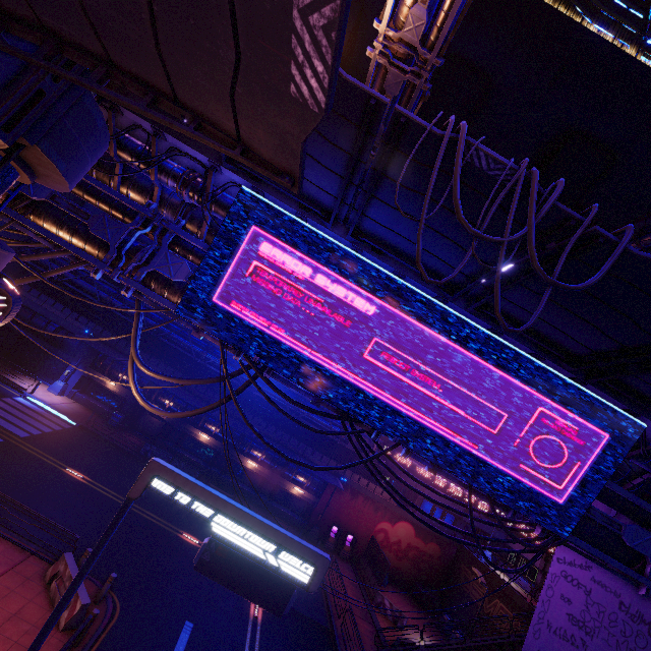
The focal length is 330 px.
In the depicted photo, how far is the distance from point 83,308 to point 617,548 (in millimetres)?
39675

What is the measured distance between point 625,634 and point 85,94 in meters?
20.4

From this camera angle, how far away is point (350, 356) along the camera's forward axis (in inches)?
391

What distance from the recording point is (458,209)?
206 inches

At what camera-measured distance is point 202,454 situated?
1211 inches

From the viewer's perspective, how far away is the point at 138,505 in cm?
2020

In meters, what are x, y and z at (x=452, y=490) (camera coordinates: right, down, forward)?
(12.44, 16.23, 31.97)

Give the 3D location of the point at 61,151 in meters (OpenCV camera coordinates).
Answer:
(-4.58, -3.03, 5.65)

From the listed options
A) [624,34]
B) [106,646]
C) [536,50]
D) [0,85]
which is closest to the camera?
[0,85]

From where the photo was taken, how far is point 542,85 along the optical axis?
52438 millimetres

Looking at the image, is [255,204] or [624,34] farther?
[624,34]

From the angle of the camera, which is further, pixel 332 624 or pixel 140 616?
pixel 332 624

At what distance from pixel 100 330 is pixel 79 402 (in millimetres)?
6733

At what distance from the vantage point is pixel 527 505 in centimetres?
1020

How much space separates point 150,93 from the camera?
3.82 metres

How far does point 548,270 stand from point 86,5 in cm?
882

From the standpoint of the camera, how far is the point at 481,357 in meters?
9.81

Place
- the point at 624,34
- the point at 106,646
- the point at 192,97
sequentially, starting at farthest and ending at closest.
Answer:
1. the point at 624,34
2. the point at 106,646
3. the point at 192,97

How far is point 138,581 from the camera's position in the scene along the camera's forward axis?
14695mm

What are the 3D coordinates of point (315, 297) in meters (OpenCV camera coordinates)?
(-0.29, -0.84, 9.79)

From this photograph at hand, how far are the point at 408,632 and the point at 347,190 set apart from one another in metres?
29.6

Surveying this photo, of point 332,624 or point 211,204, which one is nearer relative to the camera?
point 211,204

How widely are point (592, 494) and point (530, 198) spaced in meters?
9.96
